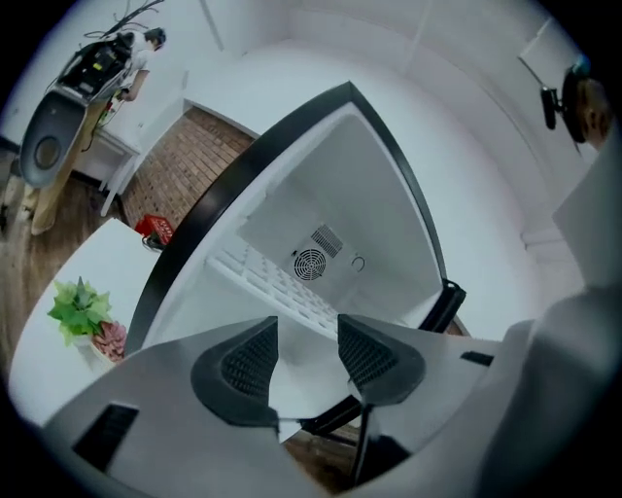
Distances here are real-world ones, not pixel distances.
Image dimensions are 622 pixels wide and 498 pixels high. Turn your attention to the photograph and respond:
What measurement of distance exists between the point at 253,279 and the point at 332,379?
1.079 ft

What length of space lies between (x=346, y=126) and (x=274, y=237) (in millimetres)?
245

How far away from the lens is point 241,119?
780mm

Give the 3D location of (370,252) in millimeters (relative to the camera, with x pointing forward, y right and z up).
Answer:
(379, 162, -15)

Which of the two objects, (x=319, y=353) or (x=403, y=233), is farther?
(x=319, y=353)

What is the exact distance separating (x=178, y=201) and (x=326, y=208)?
3.952 feet

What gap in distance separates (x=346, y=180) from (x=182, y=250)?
21.3cm

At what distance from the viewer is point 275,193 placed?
29.4 centimetres

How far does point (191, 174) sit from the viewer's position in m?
0.891

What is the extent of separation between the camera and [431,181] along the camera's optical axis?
2.235 feet

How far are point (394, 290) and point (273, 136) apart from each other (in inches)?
15.05

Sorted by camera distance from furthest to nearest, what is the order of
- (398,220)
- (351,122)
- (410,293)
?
(410,293), (398,220), (351,122)

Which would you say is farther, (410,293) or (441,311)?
(410,293)

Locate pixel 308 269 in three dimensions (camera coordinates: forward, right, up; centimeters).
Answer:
(34.9, -0.5, -5.5)

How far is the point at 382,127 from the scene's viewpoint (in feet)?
0.391

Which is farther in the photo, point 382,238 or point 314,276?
point 314,276

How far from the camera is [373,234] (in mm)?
289

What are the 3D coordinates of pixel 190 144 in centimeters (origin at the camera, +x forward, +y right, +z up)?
(92.0, -107.1, 91.3)

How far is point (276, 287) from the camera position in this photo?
17.7 centimetres

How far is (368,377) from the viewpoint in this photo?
64mm

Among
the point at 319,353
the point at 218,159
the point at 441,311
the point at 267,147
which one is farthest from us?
the point at 218,159

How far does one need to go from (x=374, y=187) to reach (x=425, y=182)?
817mm

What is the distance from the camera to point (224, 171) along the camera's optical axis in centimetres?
8.7
